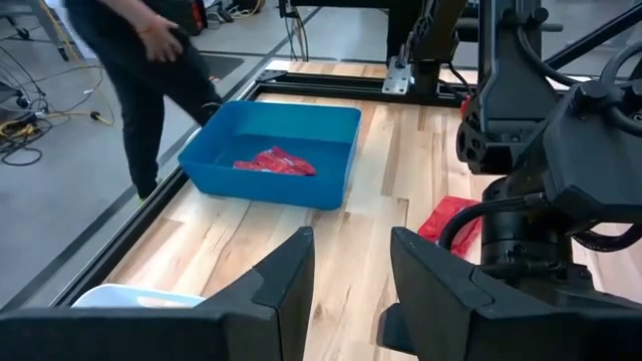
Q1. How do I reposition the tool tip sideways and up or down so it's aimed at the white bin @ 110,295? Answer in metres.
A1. 0.217 metres left, 0.152 metres down.

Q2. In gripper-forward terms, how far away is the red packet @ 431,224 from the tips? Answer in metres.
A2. ~0.297 metres.

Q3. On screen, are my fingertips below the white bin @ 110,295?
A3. No.

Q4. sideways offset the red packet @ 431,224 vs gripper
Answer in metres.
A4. 0.134 metres right.

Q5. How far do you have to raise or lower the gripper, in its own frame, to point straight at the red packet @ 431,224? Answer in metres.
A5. 0.146 metres down.

